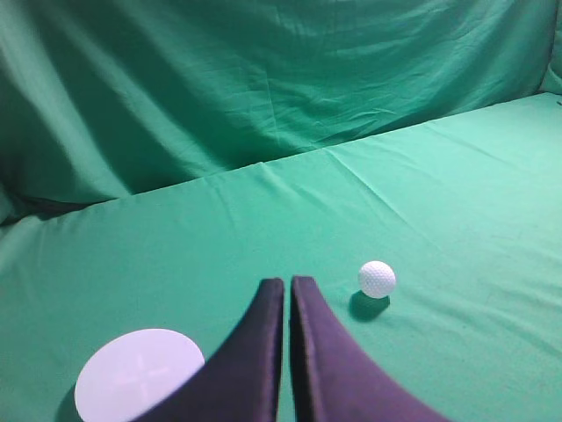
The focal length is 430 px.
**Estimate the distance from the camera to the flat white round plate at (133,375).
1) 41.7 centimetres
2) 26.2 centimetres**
1

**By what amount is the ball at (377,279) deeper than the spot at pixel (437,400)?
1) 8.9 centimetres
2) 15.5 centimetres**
1

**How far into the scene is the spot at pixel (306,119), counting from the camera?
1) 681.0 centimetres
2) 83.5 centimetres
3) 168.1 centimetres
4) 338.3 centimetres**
2

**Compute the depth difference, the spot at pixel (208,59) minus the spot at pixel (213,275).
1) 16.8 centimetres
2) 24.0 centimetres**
1

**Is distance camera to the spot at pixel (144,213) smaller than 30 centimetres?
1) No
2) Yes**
1

